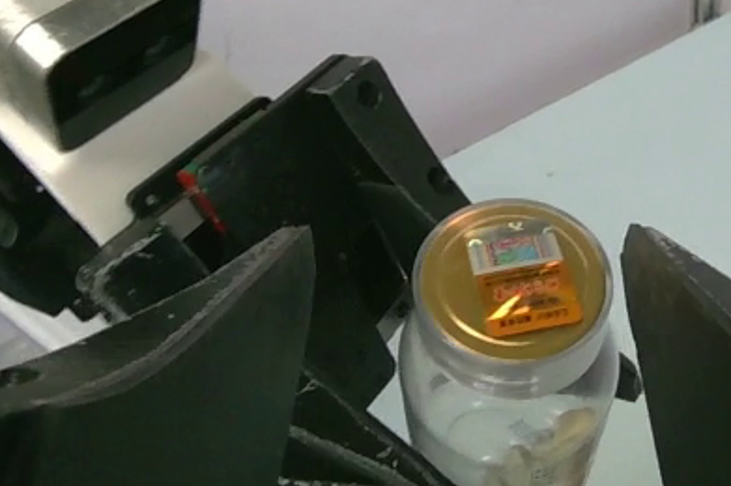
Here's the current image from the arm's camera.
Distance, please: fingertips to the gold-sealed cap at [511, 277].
It measures 0.5 inches.
